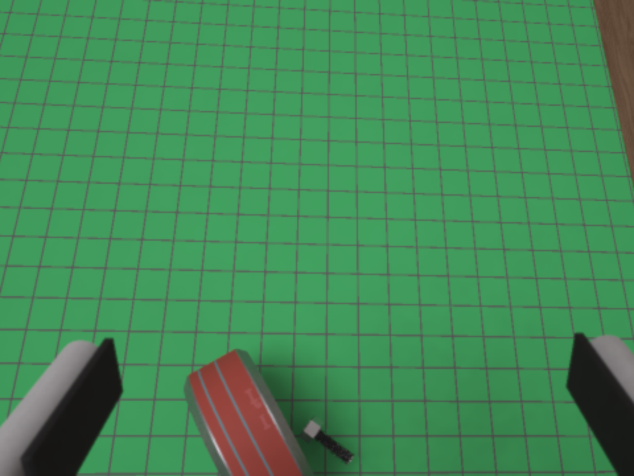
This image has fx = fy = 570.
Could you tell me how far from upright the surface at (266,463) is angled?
68°
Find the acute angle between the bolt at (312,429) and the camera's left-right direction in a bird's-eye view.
37°
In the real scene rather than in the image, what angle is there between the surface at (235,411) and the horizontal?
13°
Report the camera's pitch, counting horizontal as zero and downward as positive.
68°
